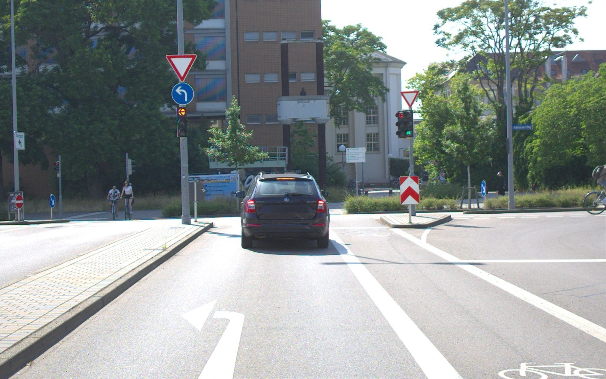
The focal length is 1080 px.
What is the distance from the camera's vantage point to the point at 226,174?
6668 cm

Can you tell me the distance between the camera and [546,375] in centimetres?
810

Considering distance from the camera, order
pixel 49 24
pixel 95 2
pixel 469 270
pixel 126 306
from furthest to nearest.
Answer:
pixel 95 2 > pixel 49 24 > pixel 469 270 > pixel 126 306

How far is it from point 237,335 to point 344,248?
10999 mm

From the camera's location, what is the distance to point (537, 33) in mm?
79295

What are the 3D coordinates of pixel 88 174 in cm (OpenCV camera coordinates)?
(-1318, -70, 6715)

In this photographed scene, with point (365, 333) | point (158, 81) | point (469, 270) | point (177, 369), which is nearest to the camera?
point (177, 369)

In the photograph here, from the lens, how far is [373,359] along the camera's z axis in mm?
8687

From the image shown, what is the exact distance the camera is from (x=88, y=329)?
1020cm

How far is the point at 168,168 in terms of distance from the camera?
245ft

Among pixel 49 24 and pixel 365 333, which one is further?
pixel 49 24

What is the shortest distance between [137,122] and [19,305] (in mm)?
57470

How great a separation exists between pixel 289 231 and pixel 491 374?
1242 centimetres

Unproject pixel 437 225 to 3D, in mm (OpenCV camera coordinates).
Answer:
(3665, 1075, 29010)

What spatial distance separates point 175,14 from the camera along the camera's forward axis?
6936cm

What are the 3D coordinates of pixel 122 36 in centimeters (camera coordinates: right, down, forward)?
(-1270, -1054, 7716)

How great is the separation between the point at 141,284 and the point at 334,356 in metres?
5.77

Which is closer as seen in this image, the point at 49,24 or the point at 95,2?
the point at 49,24

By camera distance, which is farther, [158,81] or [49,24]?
[158,81]

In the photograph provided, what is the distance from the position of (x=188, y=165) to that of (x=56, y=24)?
14.3 metres

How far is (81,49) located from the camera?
73.8 meters

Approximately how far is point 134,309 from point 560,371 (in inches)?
200

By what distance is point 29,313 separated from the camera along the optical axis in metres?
10.6
